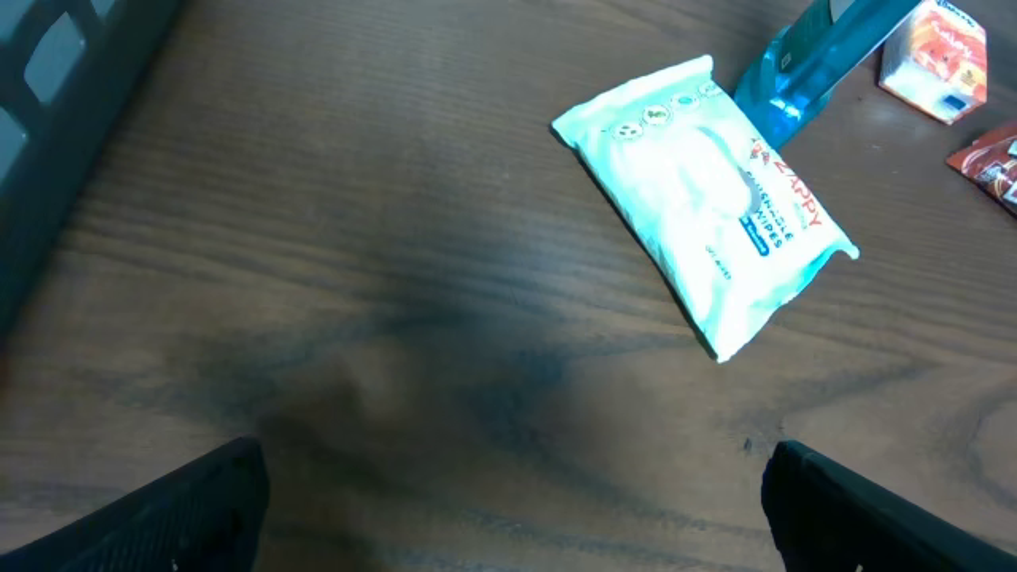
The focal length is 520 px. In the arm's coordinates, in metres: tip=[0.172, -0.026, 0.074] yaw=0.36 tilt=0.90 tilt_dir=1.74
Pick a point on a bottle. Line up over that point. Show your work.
Bottle: pixel (842, 29)
Where the gripper would land: (449, 492)
Error right in the image ~ 0.147 m
Error up in the image ~ 0.180 m
Image right, in the arm's axes = (cos(yaw), sin(yaw)) = (cos(0.36), sin(0.36)) = (0.936, 0.352)
Image up, in the arm's axes = (-sin(yaw), cos(yaw)) = (-0.352, 0.936)
Move = error right * image right + error up * image up = 0.147 * (0.936, 0.352) + 0.180 * (-0.352, 0.936) = (0.074, 0.220) m
Goal = tip + move = (0.172, -0.026) + (0.074, 0.220) = (0.246, 0.194) m
Length of the move = sqrt(0.074**2 + 0.220**2) = 0.232 m
Lined up before moving (within 0.02 m)? 0.232 >= 0.02, so no
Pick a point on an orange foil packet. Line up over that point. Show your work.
Orange foil packet: pixel (987, 161)
Where the gripper would land: (449, 492)
Error right in the image ~ 0.296 m
Error up in the image ~ 0.179 m
Image right, in the arm's axes = (cos(yaw), sin(yaw)) = (cos(0.36), sin(0.36)) = (0.936, 0.352)
Image up, in the arm's axes = (-sin(yaw), cos(yaw)) = (-0.352, 0.936)
Move = error right * image right + error up * image up = 0.296 * (0.936, 0.352) + 0.179 * (-0.352, 0.936) = (0.214, 0.272) m
Goal = tip + move = (0.172, -0.026) + (0.214, 0.272) = (0.386, 0.246) m
Length of the move = sqrt(0.214**2 + 0.272**2) = 0.346 m
Lined up before moving (within 0.02 m)? 0.346 >= 0.02, so no
